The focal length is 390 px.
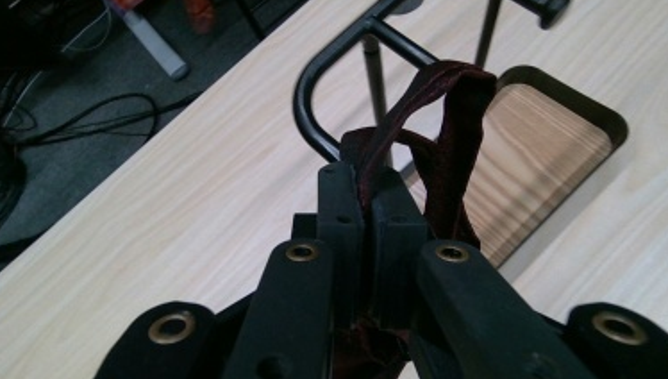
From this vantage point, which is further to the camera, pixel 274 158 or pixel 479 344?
pixel 274 158

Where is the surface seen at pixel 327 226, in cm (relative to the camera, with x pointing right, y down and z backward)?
(-0.1, 0.8, -8.4)

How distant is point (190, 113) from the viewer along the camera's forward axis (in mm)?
415

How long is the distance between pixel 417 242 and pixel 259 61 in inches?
15.02

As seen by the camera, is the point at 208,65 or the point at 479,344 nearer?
the point at 479,344

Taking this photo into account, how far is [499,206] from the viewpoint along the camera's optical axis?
29.3cm

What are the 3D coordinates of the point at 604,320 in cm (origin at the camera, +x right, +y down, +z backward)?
(4.3, 2.1, -6.1)

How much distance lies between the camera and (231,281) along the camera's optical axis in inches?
12.90

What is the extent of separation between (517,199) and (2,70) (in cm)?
183.4

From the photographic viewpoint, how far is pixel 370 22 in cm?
14.8

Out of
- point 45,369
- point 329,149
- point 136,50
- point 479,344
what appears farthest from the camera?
point 136,50

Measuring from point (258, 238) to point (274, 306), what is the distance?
284mm

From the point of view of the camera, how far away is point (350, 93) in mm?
377

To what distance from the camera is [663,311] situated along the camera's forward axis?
253 millimetres

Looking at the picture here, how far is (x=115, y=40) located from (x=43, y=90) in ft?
1.091

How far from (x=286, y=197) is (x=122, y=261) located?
6.64 inches

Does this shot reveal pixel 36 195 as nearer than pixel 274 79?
No

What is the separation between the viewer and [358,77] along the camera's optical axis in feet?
1.256

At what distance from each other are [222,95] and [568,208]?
340mm

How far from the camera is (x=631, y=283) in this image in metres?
0.263

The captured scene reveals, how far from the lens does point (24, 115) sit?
4.716 ft

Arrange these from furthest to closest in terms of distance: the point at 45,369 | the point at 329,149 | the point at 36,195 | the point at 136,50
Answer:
the point at 136,50, the point at 36,195, the point at 45,369, the point at 329,149

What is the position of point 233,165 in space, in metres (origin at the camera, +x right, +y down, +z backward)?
(-0.098, -0.023, -0.374)
